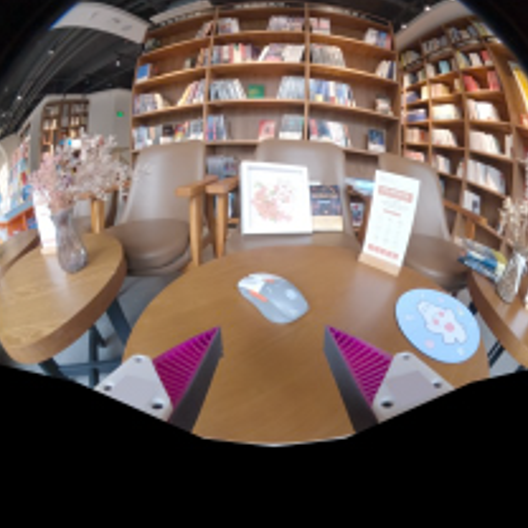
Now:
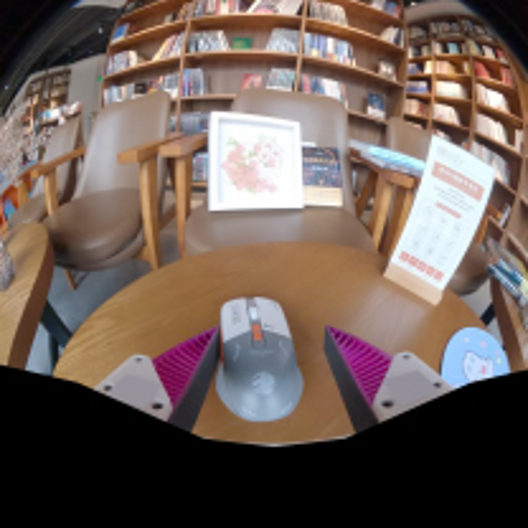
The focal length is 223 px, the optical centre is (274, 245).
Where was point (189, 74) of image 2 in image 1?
[212, 121]
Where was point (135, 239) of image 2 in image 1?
[183, 255]
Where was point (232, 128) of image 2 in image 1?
[257, 173]
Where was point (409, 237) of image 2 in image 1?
[372, 234]
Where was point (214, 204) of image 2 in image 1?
[246, 229]
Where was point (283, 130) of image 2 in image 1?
[294, 174]
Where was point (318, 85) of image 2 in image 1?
[324, 128]
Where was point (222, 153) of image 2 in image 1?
[250, 192]
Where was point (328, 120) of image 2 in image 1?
[329, 163]
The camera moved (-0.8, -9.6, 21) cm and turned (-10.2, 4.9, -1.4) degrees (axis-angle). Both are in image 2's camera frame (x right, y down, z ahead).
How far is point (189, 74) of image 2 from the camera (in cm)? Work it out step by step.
Match in image 1: (212, 121)
Lens distortion: too large to triangulate
Depth by eye ≈ 118.2 cm
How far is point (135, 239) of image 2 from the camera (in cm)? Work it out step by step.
Match in image 1: (183, 255)
Lens distortion: too large to triangulate
Depth by eye ≈ 58.1 cm
